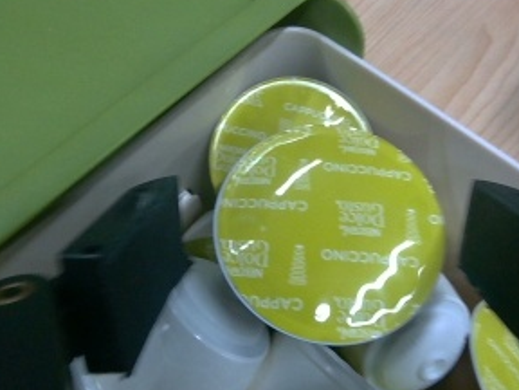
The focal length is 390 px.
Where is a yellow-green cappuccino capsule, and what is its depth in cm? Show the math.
Pixel: (328, 235)
Opposite edges: (225, 182), (433, 286)
Size in pixels = √((433 − 225)² + (286 − 182)²) = 233 px
Actual size ≈ 5.3 cm
Depth = focal length × actual size / size in pixels = 390 × 5.3 / 233 = 8.9 cm
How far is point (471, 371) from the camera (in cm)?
11.3
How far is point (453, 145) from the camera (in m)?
0.11
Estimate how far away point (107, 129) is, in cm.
8.6
